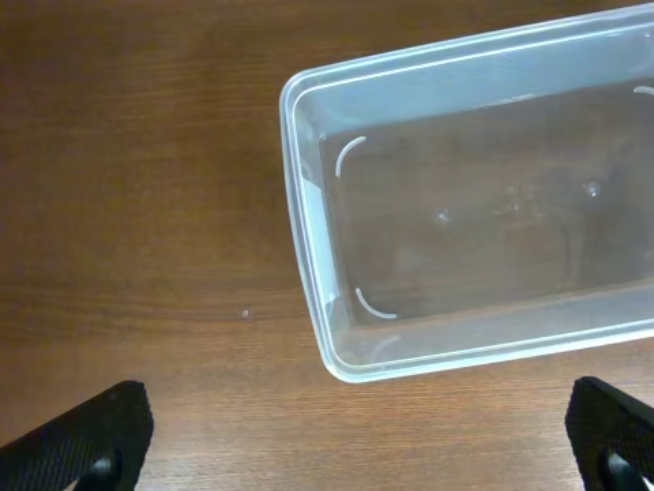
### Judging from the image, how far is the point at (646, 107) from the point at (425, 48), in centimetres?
21.0 centimetres

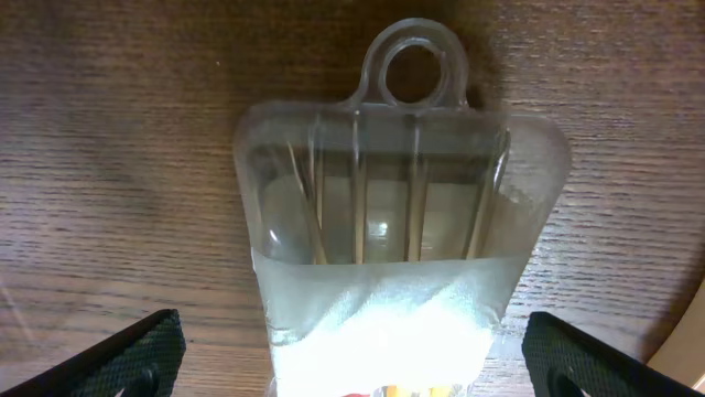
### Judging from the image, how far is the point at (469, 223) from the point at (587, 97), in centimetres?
4.6 centimetres

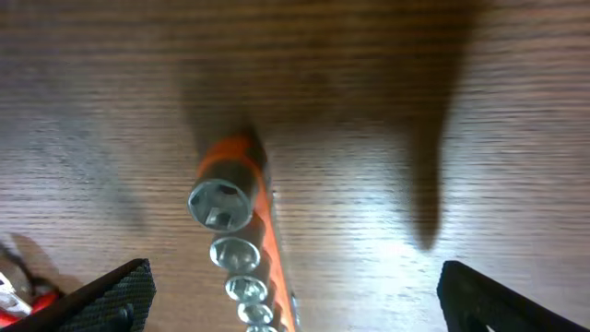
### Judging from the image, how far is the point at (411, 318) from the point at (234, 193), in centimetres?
10.0 centimetres

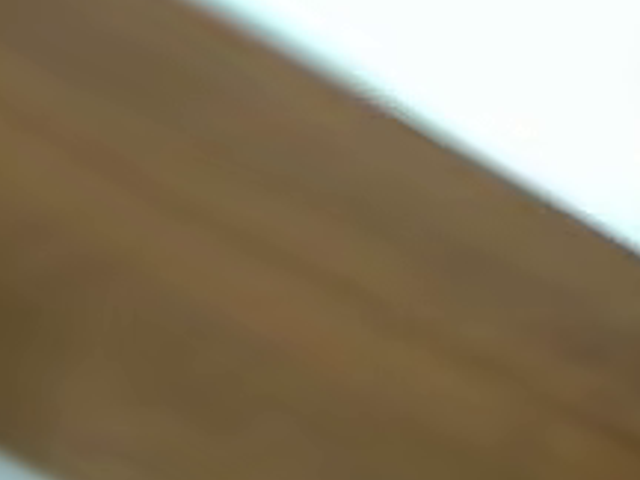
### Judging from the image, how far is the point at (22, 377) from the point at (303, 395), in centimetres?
12.9 centimetres

